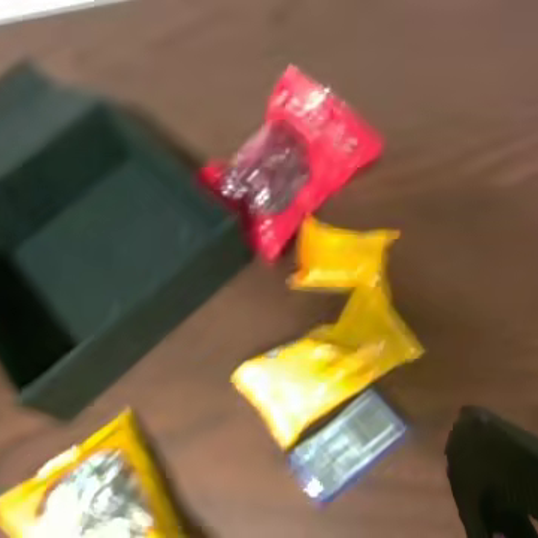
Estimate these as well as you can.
1. Suppose the photo is turned upside down. Does the small yellow packet at pixel (341, 254) end up nearer the top than the yellow snack packet at pixel (96, 495)?
Options: no | yes
no
2. Printing this photo line by line beginning at the top, would the red packet at pixel (314, 142) start printing later than the small yellow packet at pixel (341, 254)?
Options: yes | no
no
3. Which direction, left or right, is a sideways-moving arm going if it passes over the yellow snack packet at pixel (96, 495) before the red packet at pixel (314, 142)?
Options: left | right
right
4. Would a person facing the camera see the small yellow packet at pixel (341, 254) to the right of the yellow snack packet at pixel (96, 495)?
Options: yes | no
no
5. Which side of the gripper, from the camera's view, would a correct description put the small yellow packet at pixel (341, 254) on, right or left?
Options: left | right
right
